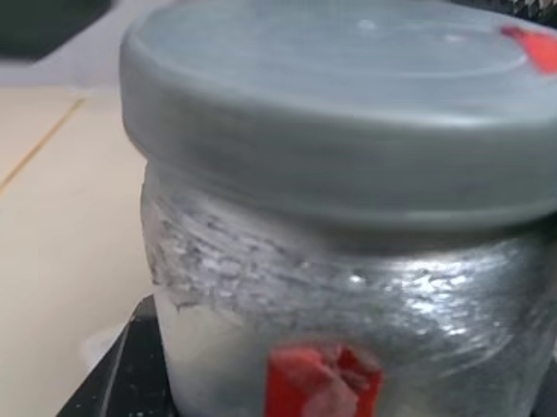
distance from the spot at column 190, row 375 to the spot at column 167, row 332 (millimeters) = 5
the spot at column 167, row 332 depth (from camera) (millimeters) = 61
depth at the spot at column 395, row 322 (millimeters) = 53
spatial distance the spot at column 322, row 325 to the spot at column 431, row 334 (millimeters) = 10
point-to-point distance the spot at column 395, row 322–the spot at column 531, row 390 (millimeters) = 19
